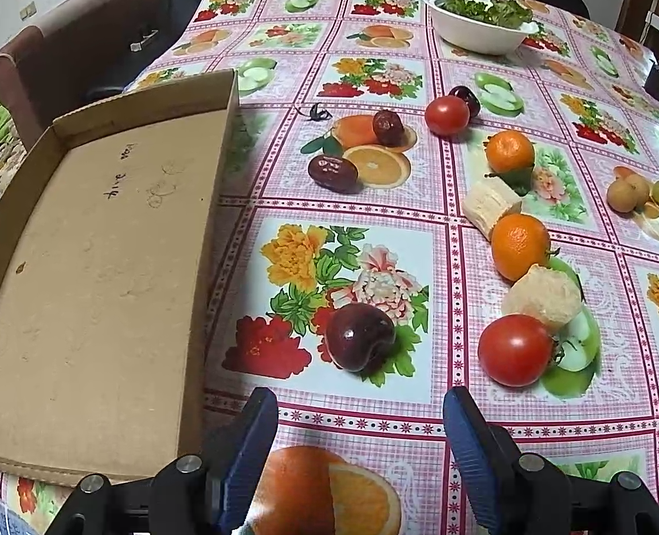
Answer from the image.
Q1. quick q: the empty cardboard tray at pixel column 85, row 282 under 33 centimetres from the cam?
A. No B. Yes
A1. B.

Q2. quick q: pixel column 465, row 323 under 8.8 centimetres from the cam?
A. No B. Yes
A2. A.

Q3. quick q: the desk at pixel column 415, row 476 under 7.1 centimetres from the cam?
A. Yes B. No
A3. B.

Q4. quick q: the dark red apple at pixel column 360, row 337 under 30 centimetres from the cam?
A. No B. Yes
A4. B.

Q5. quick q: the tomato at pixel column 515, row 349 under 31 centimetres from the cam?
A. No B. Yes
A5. B.

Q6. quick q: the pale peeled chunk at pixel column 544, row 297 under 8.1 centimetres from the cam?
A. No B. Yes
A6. A.

